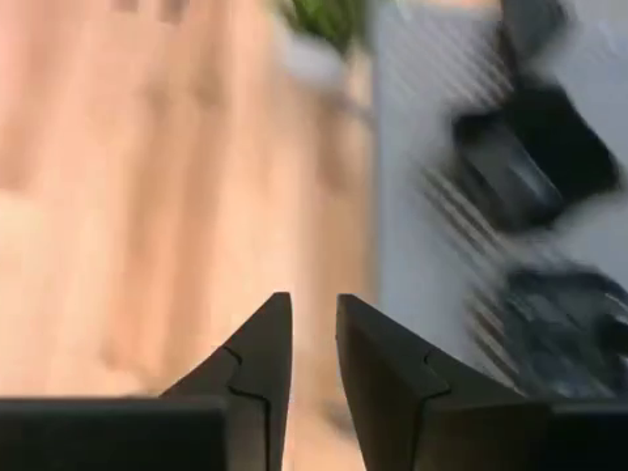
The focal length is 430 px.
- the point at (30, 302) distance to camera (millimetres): 320
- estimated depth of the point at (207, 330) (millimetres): 350
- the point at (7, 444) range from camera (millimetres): 33
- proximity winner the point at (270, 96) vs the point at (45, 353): point at (45, 353)
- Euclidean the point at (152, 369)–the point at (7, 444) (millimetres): 329
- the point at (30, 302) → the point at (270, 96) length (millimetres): 287
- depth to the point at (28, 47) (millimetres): 377
